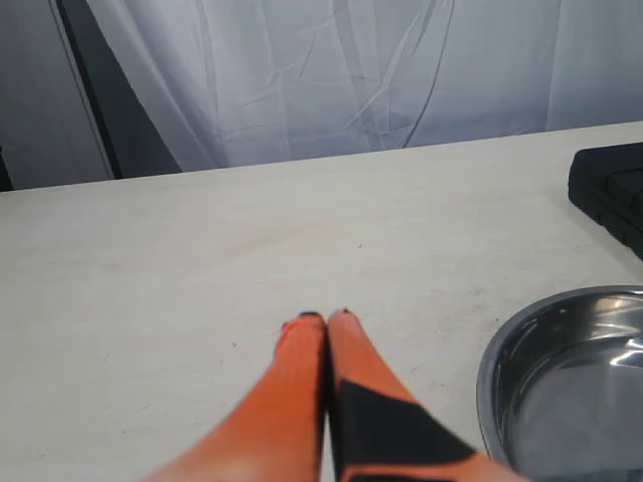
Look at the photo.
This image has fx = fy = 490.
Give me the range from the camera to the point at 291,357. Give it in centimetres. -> Maybe 9.4 centimetres.
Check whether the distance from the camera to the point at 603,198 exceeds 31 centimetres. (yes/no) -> yes
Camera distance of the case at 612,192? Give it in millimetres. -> Approximately 487 millimetres.
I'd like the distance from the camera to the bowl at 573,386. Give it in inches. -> 13.5 inches, roughly.
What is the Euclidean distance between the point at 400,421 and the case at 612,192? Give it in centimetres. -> About 50.1 centimetres, straight-line.
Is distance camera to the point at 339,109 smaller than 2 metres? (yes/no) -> yes
